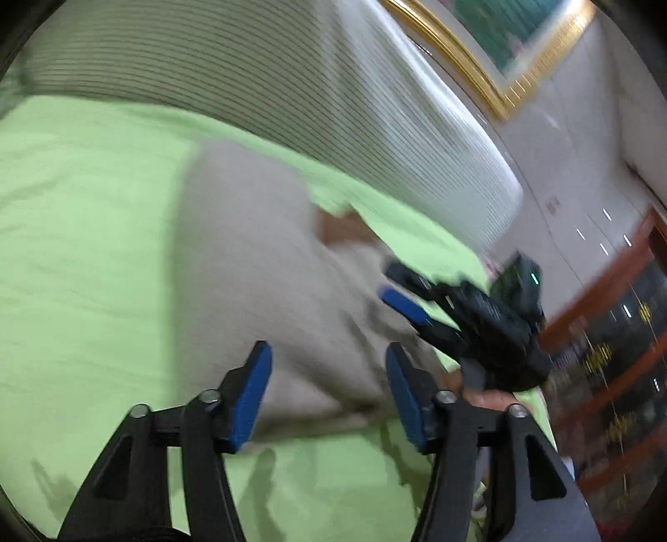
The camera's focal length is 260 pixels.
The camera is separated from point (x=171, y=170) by 26.2 cm.
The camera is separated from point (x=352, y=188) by 45.4 cm.
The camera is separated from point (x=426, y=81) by 35.1 cm.
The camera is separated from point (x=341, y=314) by 24.9 cm.
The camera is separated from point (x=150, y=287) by 19.1 cm.
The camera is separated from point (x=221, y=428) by 6.4 cm.
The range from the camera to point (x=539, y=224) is 98.8 cm.
